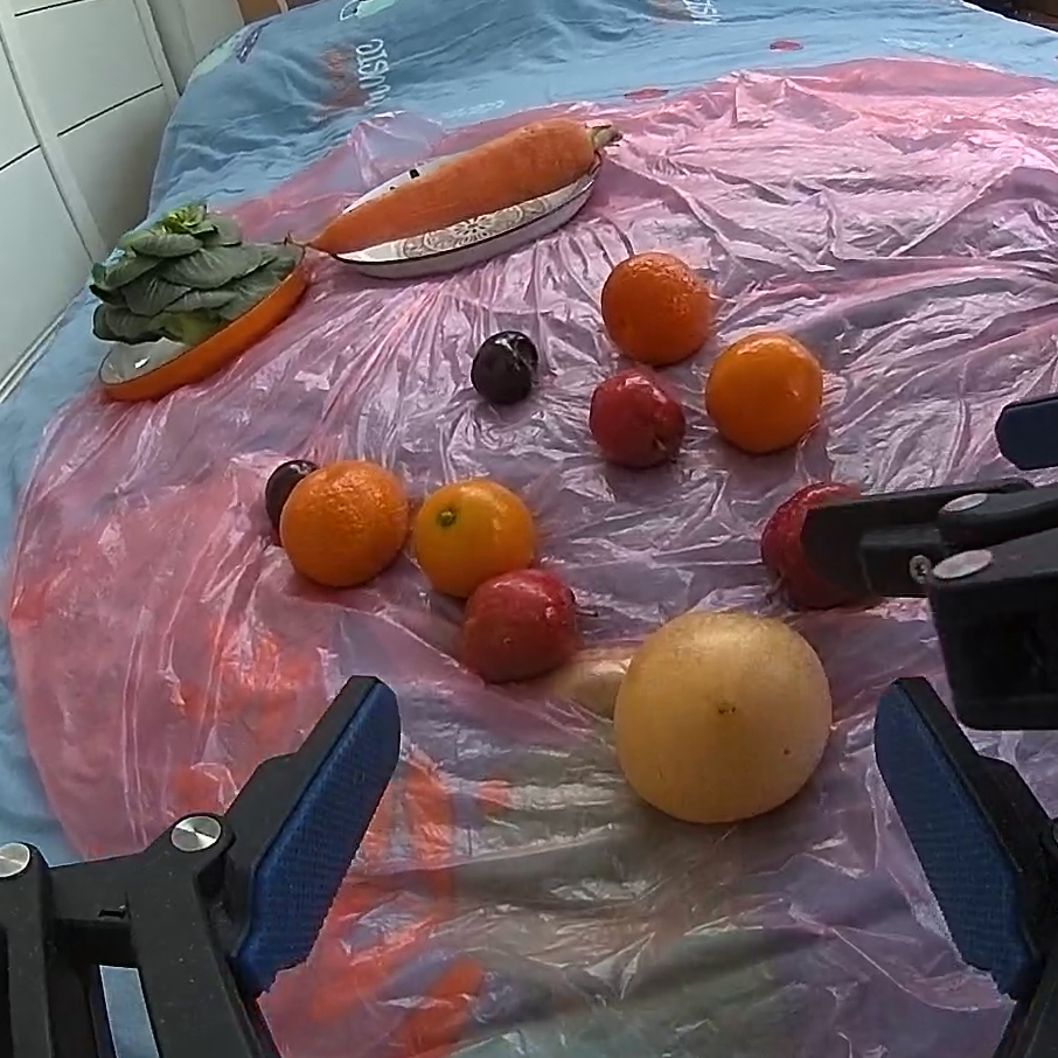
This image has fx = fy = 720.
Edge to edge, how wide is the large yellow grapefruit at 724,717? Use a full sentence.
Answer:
The large yellow grapefruit at 724,717 is approximately 5.0 cm in width.
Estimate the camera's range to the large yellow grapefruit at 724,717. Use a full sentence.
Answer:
The large yellow grapefruit at 724,717 sits 14.4 cm from the camera.
